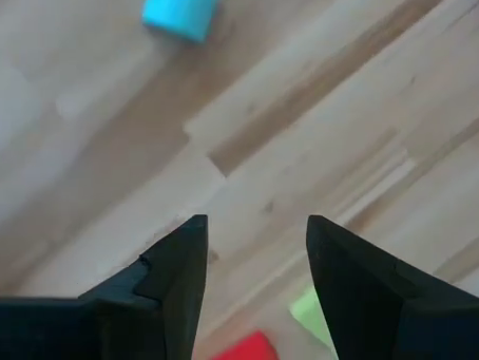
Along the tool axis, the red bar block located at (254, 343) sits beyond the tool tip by 101 mm.
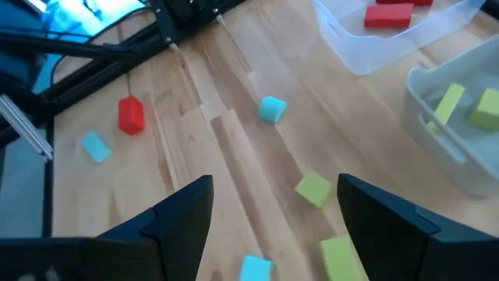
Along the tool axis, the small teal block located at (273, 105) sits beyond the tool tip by 266 mm.
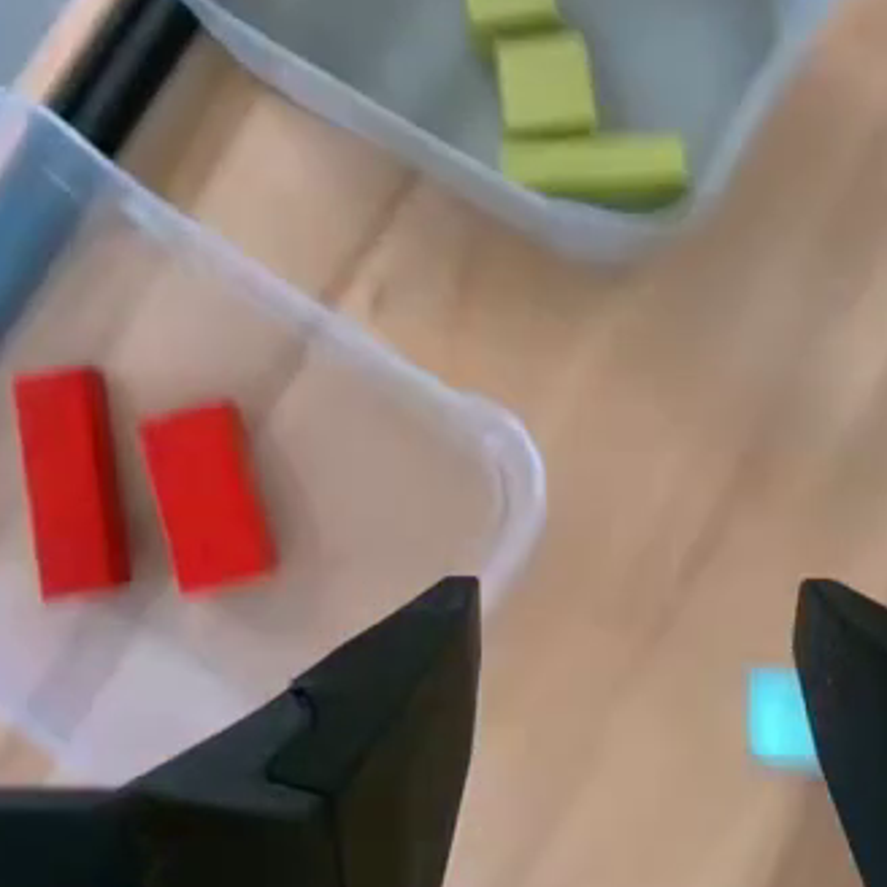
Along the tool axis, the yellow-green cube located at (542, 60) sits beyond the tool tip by 224 mm.
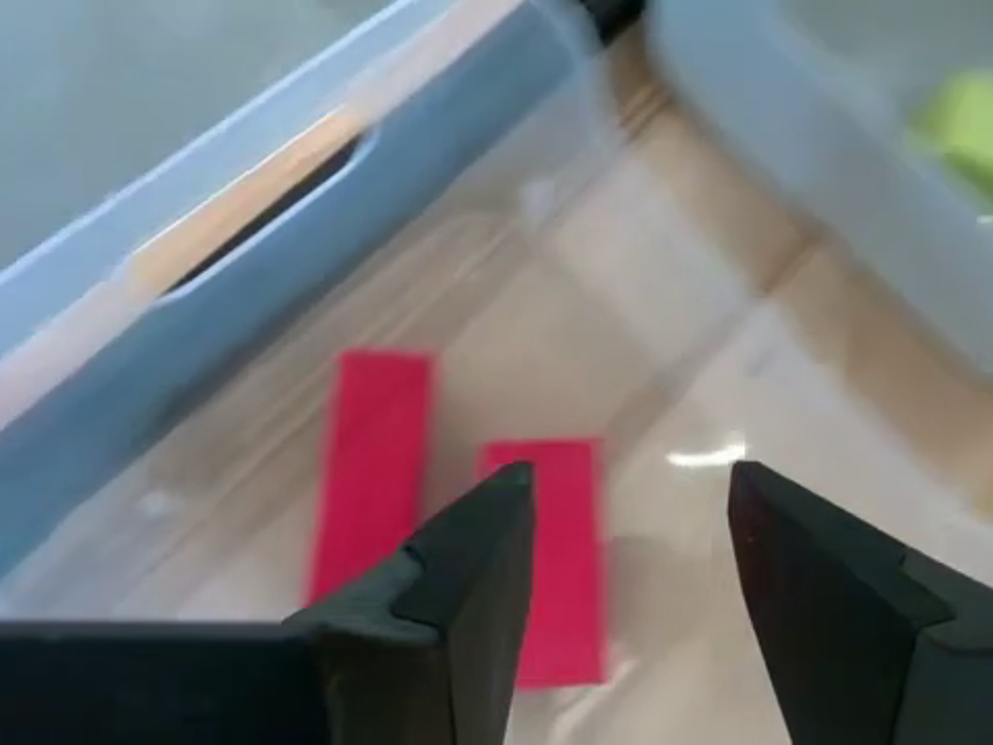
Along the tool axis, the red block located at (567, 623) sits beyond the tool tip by 40 mm.
